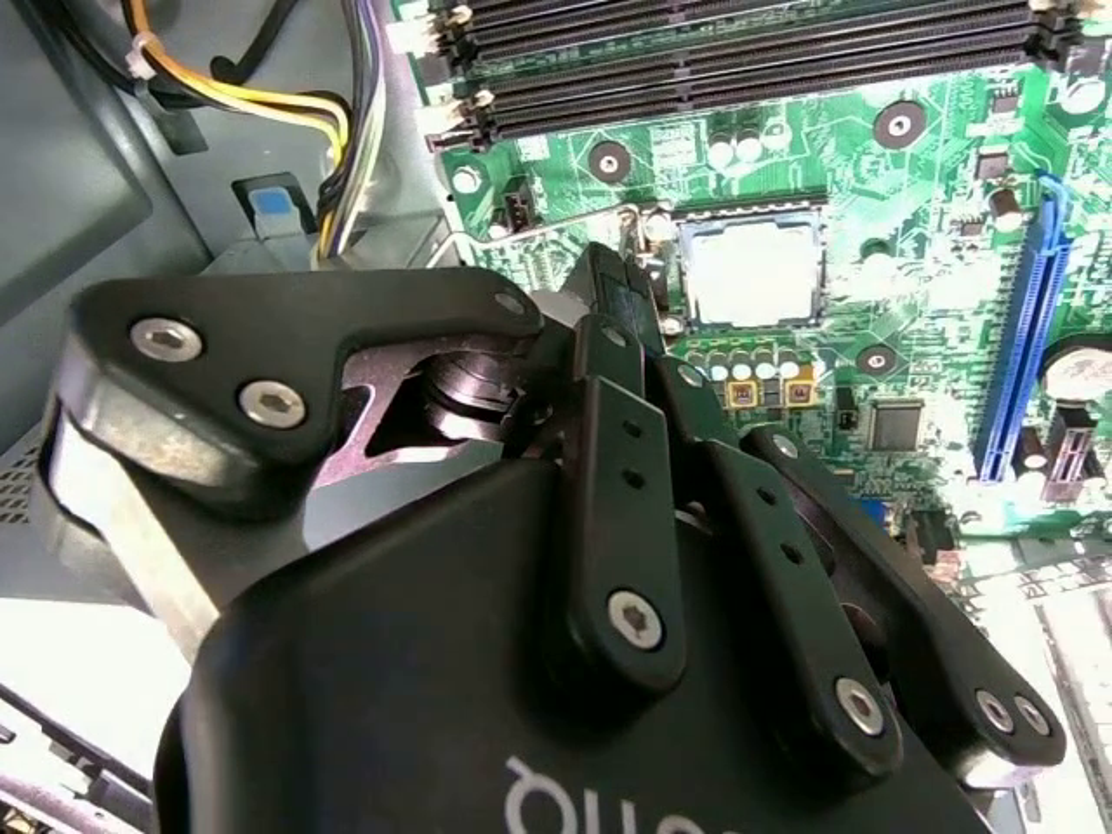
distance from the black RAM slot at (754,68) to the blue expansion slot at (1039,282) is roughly 9.7 centimeters
